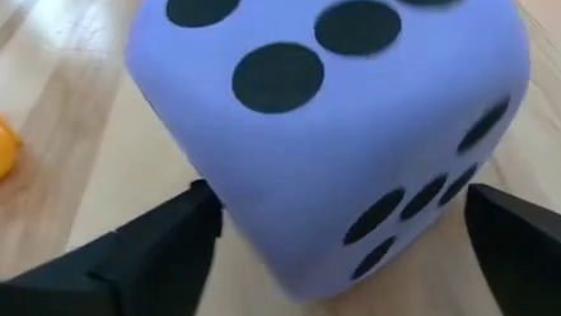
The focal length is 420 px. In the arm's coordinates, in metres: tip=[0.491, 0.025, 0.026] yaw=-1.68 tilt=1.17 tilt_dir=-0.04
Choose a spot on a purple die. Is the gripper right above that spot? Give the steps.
Purple die: at (328, 45)
Where the gripper would land: (346, 198)
Error right in the picture ≈ 0.001 m
Error up in the picture ≈ 0.007 m
Picture right, in the arm's axes = (cos(yaw), sin(yaw)) = (cos(-1.68), sin(-1.68)) = (-0.109, -0.994)
Picture up, in the arm's axes = (-sin(yaw), cos(yaw)) = (0.994, -0.109)
Move = error right · picture right + error up · picture up = 0.001 · (-0.109, -0.994) + 0.007 · (0.994, -0.109) = (0.007, -0.002) m
Goal = tip + move = (0.491, 0.025) + (0.007, -0.002) = (0.498, 0.023) m
Length of the move = √(0.007² + (-0.002)²) = 0.007 m
Lined up (within 0.02 m)? 0.007 < 0.02, so yes
